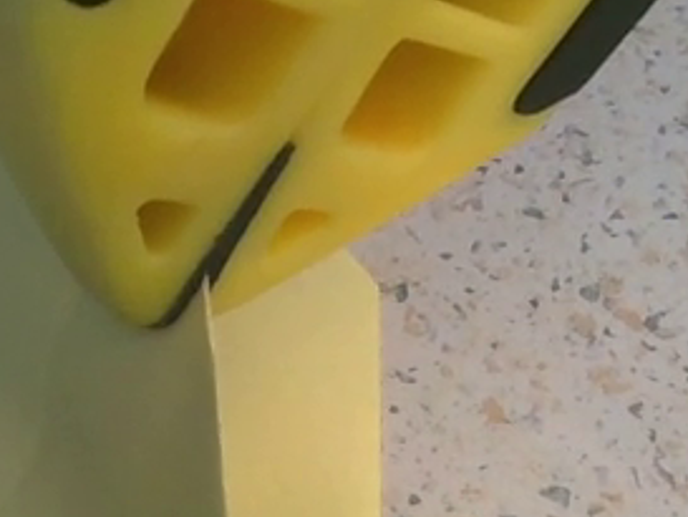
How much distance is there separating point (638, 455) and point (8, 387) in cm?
8.6

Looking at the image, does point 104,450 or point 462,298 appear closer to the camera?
point 104,450

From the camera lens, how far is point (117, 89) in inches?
2.46

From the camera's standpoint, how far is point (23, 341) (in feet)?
0.433

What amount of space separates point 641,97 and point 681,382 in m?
0.054

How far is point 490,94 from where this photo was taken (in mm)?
82

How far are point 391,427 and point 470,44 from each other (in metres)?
0.073

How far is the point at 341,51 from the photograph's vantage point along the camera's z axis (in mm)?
70

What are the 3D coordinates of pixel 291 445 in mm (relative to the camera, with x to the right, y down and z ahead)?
(-7, 25, 134)

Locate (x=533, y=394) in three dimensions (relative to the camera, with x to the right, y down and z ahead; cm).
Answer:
(2.6, 1.9, 14.3)

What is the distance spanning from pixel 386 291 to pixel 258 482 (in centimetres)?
3.7

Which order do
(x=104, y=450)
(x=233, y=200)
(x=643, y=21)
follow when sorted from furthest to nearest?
1. (x=643, y=21)
2. (x=104, y=450)
3. (x=233, y=200)

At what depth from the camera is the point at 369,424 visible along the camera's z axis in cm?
13.8

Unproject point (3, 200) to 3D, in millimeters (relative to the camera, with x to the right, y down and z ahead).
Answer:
(-51, -9, 143)

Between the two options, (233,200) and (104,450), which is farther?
(104,450)

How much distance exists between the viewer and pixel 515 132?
89mm

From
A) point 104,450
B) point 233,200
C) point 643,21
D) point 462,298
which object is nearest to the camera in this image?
point 233,200

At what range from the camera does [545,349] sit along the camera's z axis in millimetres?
147

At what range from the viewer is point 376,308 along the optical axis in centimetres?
14.9

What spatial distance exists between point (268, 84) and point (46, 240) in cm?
8.0

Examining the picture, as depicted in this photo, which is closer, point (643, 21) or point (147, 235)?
point (147, 235)

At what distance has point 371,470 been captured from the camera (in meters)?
0.134

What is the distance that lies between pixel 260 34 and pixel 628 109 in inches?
4.70
